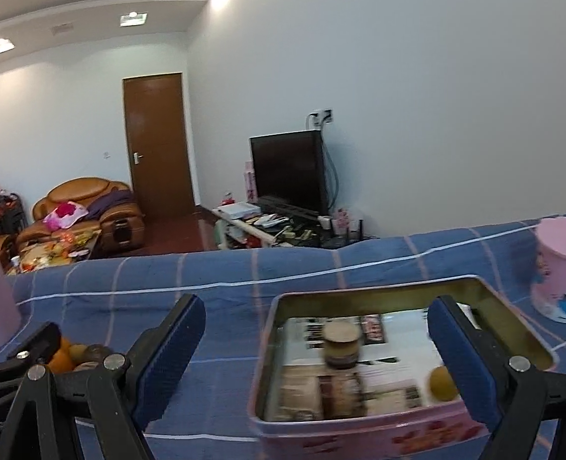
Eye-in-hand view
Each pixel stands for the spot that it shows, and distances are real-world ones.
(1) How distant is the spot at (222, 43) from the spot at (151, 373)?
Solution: 10.8 ft
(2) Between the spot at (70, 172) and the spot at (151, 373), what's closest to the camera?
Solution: The spot at (151, 373)
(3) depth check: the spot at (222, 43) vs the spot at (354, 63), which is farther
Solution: The spot at (222, 43)
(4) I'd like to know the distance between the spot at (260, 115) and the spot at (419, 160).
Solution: 4.7 ft
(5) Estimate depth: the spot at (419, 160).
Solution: 3.8 ft
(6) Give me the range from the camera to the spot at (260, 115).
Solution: 7.4 ft
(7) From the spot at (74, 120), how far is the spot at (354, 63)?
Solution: 12.3 ft
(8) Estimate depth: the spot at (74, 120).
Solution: 10.7 ft
